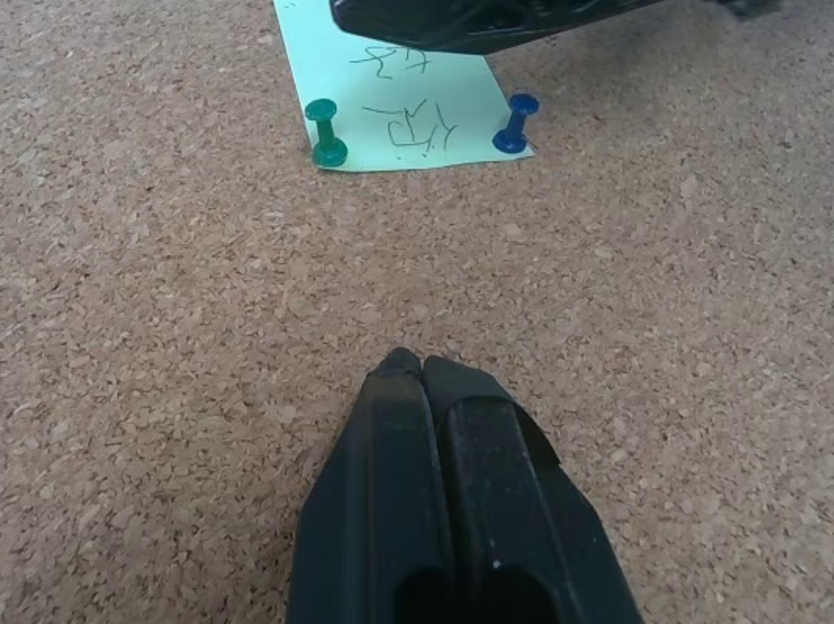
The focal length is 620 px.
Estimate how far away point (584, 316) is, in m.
0.119
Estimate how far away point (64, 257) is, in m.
0.117
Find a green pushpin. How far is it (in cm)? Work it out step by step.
Position in the image: (326, 133)
Endpoints: (320, 98), (332, 168)
Size in pixels = √((332 - 320)² + (168 - 98)²) = 71 px
Physical size ≈ 1.5 cm
Depth = focal length · physical size / size in pixels = 620 · 1.5 / 71 = 13.1 cm
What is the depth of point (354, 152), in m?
0.139
